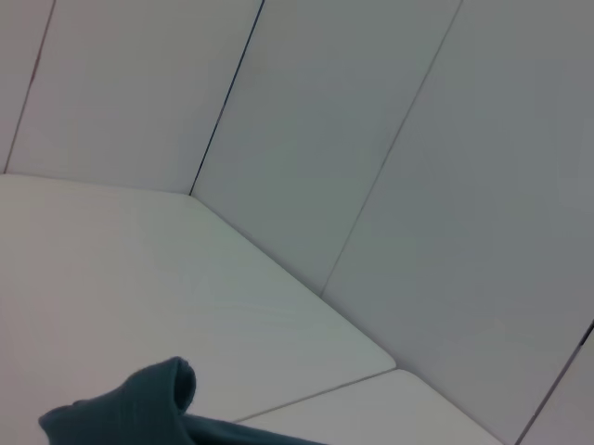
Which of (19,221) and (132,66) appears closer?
(19,221)

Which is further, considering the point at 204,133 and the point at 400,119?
the point at 204,133

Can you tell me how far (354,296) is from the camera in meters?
0.980

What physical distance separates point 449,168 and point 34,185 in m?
0.664

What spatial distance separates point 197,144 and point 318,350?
1.791ft

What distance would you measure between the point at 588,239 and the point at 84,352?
643mm

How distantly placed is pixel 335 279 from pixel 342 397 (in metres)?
0.294

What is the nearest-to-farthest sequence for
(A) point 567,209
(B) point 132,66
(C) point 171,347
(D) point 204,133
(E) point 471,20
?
1. (C) point 171,347
2. (A) point 567,209
3. (E) point 471,20
4. (B) point 132,66
5. (D) point 204,133

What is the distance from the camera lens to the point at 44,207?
34.31 inches

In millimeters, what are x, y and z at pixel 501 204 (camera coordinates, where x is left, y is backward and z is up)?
(-307, -830, 32)

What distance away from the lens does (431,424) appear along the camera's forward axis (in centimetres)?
77.4

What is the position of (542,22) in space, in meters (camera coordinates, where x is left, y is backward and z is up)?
(-0.354, -0.806, 0.288)

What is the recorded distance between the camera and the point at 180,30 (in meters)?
1.014

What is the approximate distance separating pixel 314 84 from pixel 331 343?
0.474 m

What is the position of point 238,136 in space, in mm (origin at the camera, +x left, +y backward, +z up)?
(106, -1148, 182)

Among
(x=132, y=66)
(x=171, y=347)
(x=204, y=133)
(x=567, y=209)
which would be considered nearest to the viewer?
(x=171, y=347)

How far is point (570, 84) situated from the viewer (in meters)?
0.781

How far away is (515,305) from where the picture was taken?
31.96 inches

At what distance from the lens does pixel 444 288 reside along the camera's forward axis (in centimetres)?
87.8

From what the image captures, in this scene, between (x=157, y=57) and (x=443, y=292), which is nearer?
(x=443, y=292)

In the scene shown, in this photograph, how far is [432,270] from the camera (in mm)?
890

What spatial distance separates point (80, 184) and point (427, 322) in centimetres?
64.2

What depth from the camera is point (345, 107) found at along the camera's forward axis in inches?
39.37
